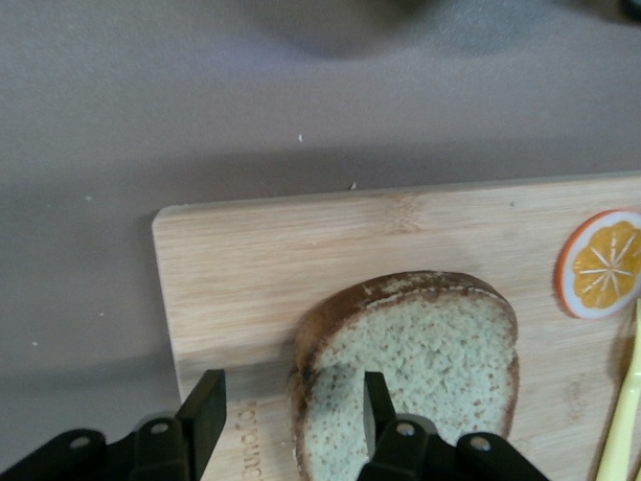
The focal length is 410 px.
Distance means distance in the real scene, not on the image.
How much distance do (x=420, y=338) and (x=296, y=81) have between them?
116 mm

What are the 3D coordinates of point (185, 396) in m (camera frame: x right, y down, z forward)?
(-0.057, 0.066, 0.170)

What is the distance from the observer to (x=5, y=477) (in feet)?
0.312

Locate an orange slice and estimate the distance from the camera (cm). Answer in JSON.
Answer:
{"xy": [605, 262], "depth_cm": 19.8}

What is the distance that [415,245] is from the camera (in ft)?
0.574

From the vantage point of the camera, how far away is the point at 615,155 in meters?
0.204

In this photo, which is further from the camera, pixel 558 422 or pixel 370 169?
pixel 558 422

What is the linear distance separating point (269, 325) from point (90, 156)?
0.094 metres

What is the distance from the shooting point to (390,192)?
16.9 cm

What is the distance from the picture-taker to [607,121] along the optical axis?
0.197 meters

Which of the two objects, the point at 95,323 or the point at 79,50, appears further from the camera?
the point at 95,323

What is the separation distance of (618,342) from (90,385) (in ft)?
0.887

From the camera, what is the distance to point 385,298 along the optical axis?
0.525ft

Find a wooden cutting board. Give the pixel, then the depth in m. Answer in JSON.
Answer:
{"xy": [259, 255], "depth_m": 0.160}

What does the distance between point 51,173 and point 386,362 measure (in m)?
0.147

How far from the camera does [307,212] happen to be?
0.161 meters

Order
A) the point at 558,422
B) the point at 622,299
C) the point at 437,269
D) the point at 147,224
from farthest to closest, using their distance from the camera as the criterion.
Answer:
the point at 558,422 > the point at 622,299 > the point at 437,269 > the point at 147,224

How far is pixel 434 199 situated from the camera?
6.75 inches

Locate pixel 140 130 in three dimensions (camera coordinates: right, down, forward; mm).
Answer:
(-67, -41, 150)
